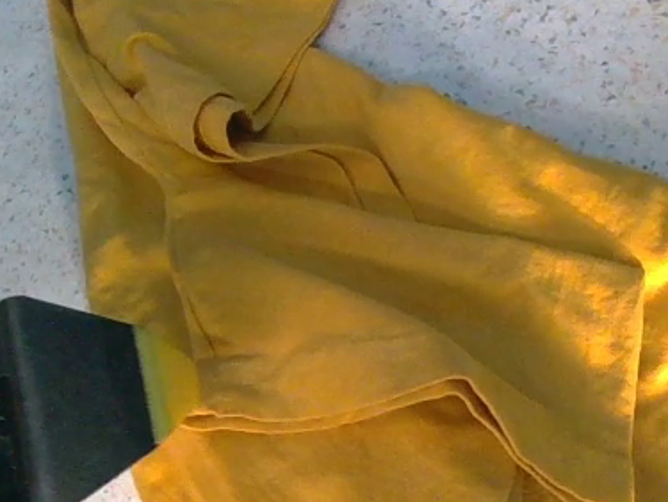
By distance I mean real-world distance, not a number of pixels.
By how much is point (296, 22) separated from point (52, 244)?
0.543 feet

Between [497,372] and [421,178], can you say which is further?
[421,178]

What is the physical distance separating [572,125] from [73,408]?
0.216 m

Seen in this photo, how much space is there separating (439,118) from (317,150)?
50 mm

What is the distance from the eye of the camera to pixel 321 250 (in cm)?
27.4

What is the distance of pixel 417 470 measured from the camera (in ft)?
0.698

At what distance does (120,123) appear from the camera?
1.081 ft

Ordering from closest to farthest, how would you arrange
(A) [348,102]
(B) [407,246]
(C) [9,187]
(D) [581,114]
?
(B) [407,246]
(D) [581,114]
(A) [348,102]
(C) [9,187]

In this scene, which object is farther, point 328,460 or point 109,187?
point 109,187

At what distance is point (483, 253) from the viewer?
25.7cm

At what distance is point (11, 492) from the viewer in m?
0.168

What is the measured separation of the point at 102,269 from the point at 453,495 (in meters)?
0.190

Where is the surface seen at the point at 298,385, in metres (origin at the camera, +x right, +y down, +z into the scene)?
(-0.013, 0.048, 0.248)

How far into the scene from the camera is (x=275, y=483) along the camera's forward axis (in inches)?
9.43

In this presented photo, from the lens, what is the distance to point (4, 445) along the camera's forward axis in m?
0.170

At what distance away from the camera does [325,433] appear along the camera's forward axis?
239 mm

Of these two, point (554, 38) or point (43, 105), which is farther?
point (43, 105)

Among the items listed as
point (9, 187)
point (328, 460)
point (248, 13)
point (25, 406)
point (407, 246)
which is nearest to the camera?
point (25, 406)

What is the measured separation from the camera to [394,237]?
26.6cm

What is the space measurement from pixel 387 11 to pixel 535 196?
12.4 centimetres

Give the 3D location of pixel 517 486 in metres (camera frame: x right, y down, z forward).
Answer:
(0.054, 0.069, 0.197)

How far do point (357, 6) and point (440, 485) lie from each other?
0.229 metres

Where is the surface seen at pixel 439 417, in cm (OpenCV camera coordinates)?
(3.3, 5.3, 21.8)
